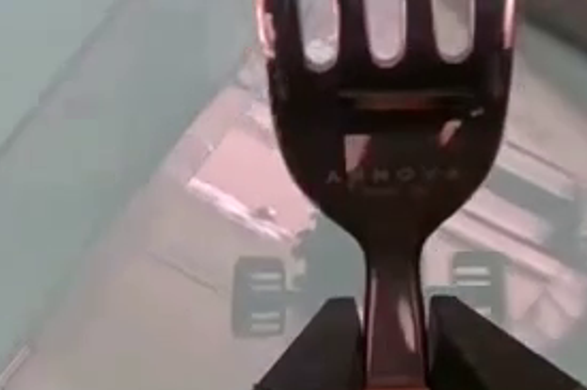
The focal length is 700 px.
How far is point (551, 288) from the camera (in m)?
0.233
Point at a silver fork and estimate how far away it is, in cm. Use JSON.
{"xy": [389, 126], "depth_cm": 9.2}
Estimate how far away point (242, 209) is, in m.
0.246
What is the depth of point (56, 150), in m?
0.254
